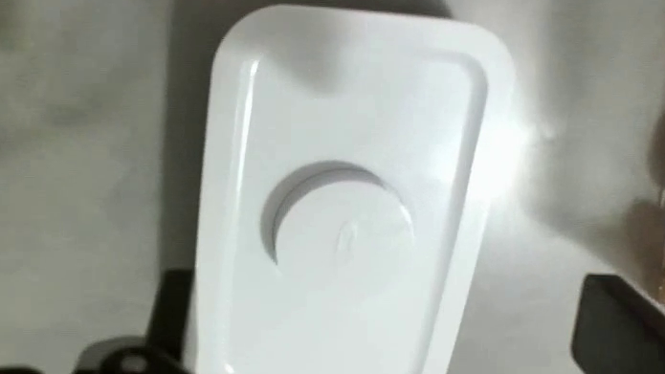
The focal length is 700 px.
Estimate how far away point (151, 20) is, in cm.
25.6
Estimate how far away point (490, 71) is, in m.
0.240
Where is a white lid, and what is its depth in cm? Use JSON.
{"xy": [360, 97], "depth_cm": 24.4}
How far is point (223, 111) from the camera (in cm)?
24.6
